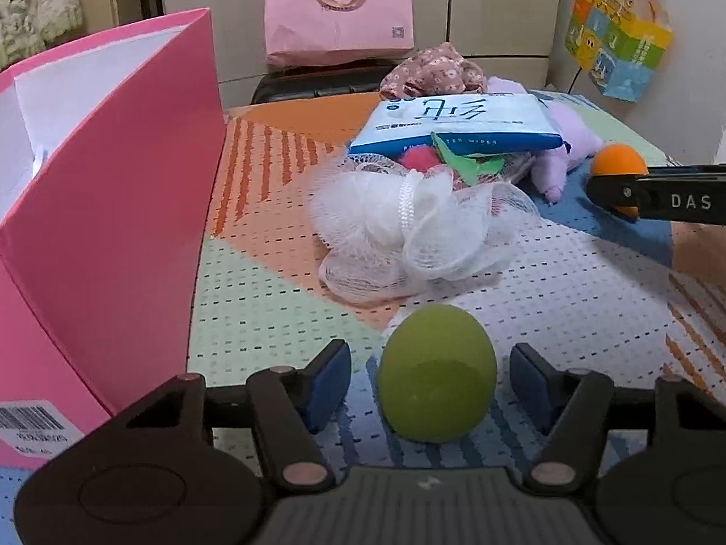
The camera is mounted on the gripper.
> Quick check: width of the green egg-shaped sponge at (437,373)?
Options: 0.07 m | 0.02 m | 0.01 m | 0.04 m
0.04 m
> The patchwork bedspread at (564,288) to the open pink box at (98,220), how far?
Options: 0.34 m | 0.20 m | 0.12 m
0.20 m
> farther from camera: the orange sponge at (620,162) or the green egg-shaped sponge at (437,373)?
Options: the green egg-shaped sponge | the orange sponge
the orange sponge
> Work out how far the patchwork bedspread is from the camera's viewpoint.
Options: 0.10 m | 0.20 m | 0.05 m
0.20 m
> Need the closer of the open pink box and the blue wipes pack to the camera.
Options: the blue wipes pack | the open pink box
the open pink box
